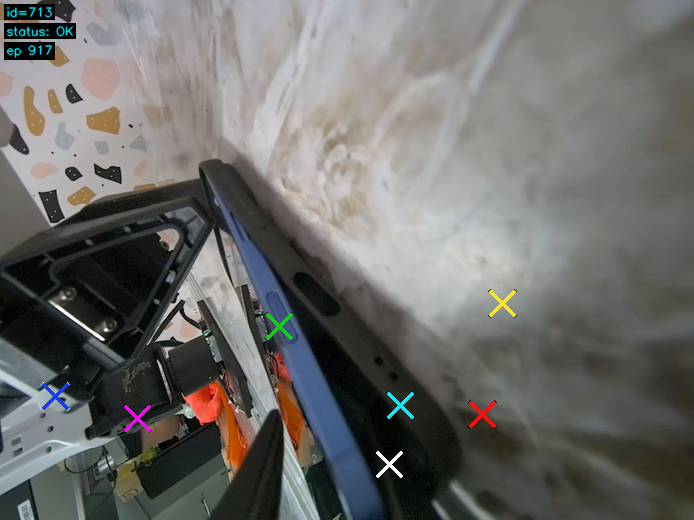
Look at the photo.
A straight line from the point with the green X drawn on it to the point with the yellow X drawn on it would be 0.052 m long.
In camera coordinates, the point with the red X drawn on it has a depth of 0.061 m.
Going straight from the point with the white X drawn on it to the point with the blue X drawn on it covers 0.150 m.
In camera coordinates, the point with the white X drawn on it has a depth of 0.069 m.
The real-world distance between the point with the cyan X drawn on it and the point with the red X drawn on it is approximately 0.017 m.
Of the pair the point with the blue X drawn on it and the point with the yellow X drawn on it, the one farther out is the point with the blue X drawn on it.
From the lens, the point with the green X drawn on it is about 0.077 m away.
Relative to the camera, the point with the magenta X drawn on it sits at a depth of 0.314 m.
